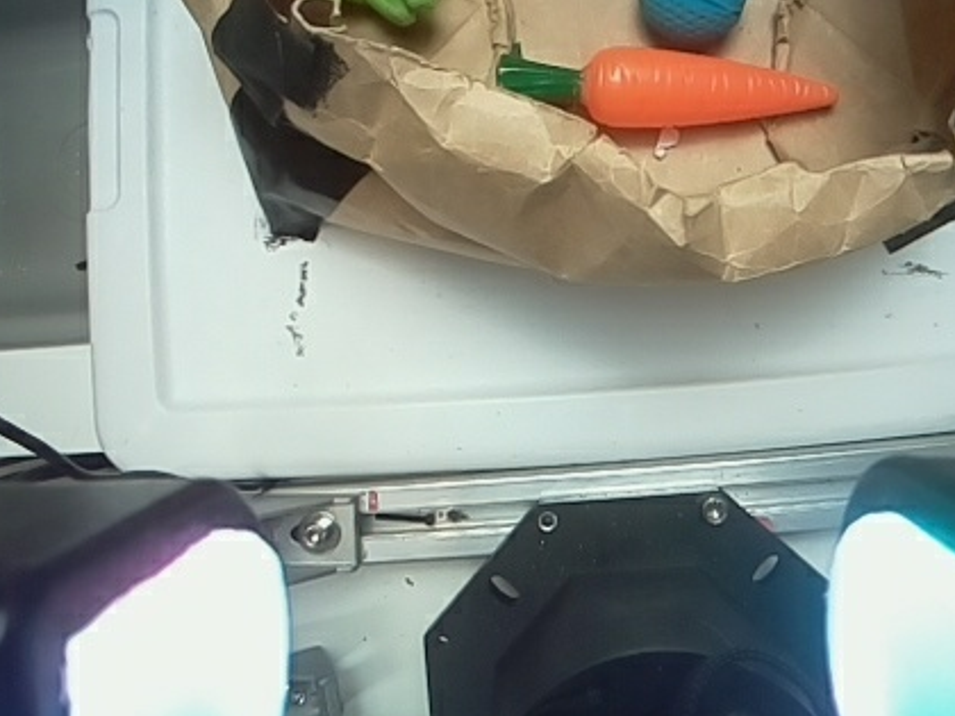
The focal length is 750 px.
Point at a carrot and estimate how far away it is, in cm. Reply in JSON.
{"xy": [628, 89], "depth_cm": 27.3}
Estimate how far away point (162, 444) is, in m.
0.286
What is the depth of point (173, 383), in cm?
28.8
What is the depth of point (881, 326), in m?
0.282
